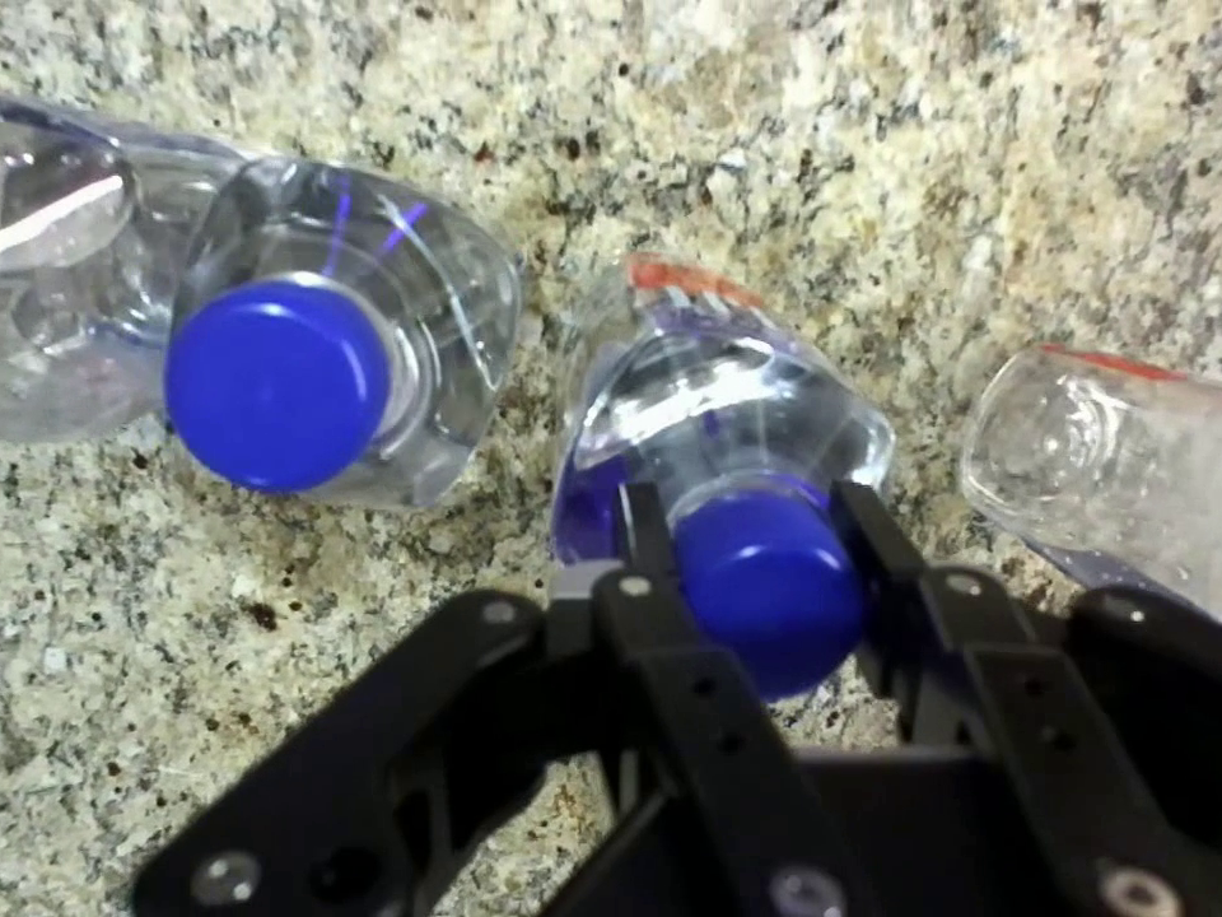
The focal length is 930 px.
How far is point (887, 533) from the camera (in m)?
0.146
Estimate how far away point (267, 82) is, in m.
0.286
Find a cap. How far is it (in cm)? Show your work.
Pixel: (279, 361)
Edges: (166, 385), (388, 385)
Span in the image = 388 - 166 = 222 px
Physical span ≈ 3.0 cm
Distance from the camera = focal length · physical span / span in the image = 930 · 3.0 / 222 = 12.6 cm
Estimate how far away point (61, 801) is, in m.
0.348
